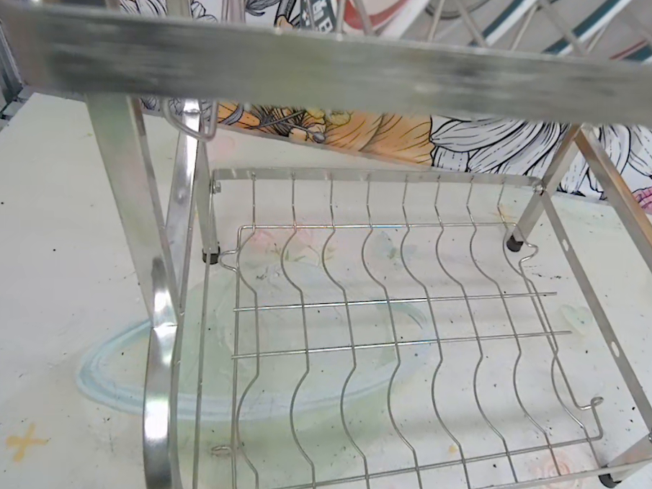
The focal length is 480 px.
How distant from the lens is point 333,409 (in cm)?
38.0

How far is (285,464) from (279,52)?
330 millimetres

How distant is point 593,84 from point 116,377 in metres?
0.381

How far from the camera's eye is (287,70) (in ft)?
0.243

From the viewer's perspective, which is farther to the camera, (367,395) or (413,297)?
(413,297)

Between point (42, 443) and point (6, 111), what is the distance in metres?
0.369

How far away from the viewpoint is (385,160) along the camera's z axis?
23.55 inches

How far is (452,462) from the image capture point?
0.357 meters

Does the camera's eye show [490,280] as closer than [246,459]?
No

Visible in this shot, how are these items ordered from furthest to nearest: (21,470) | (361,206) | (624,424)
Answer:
(361,206) > (624,424) > (21,470)

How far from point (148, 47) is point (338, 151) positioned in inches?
21.29

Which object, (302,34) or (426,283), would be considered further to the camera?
(426,283)

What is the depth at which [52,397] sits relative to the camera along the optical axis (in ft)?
1.219

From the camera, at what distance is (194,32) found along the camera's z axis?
69 millimetres

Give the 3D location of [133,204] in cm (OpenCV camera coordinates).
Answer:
(-6.8, -1.3, 19.1)

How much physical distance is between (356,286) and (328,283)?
0.025m

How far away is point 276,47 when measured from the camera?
72 millimetres

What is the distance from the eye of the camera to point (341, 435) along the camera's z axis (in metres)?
0.367

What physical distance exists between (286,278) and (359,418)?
0.138 m

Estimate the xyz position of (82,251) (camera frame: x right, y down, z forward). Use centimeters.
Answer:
(-20.3, 0.7, 45.2)

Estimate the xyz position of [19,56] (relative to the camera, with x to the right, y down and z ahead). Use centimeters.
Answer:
(-3.9, -2.3, 7.1)

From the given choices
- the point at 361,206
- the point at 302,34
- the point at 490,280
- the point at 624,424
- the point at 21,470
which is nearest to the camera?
the point at 302,34

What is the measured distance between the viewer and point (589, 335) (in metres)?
0.444
